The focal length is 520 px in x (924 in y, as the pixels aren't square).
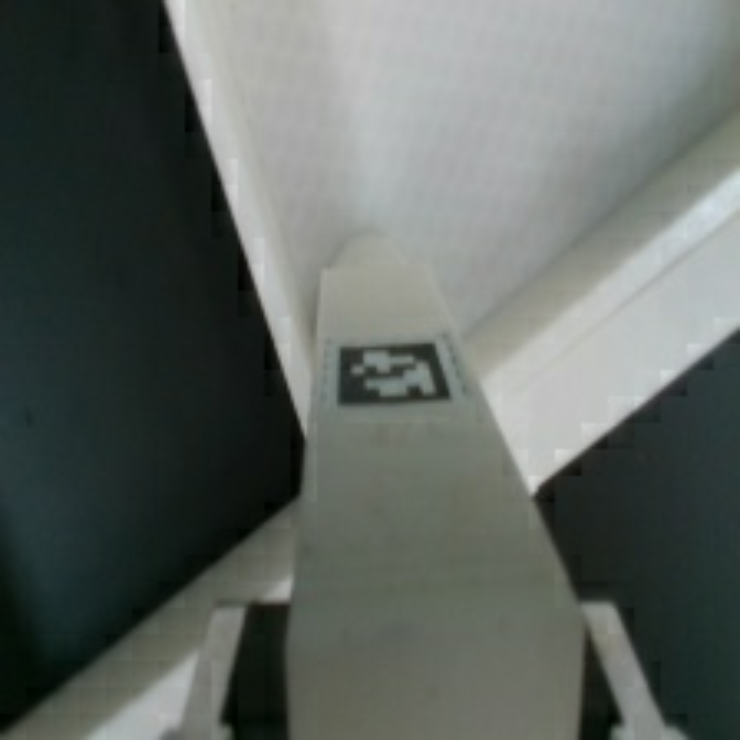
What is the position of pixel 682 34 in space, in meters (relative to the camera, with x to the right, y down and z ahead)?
(0.101, -0.061, 0.172)

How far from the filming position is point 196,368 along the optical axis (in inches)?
7.07

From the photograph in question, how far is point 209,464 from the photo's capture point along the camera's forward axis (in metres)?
0.186

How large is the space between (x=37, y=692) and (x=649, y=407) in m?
0.238

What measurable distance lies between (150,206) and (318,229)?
0.054m

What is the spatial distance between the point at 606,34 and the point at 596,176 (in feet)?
0.084

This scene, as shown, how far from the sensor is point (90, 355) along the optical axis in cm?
17.6

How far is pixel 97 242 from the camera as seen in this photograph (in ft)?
0.555

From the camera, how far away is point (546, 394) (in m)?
0.163

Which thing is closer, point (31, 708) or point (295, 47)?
point (295, 47)

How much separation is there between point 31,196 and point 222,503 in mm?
83

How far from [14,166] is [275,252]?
8.4cm

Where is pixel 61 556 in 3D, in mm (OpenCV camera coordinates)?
(-113, 39, 188)

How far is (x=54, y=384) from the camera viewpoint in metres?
0.176

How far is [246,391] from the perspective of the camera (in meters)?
0.183

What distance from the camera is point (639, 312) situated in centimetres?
16.3

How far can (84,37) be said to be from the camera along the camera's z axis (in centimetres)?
15.8

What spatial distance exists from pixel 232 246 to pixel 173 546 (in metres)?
0.067

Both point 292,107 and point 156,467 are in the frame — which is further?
point 156,467

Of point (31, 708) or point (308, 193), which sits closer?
point (308, 193)

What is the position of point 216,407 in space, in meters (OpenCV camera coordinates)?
(-0.056, 0.009, 0.183)
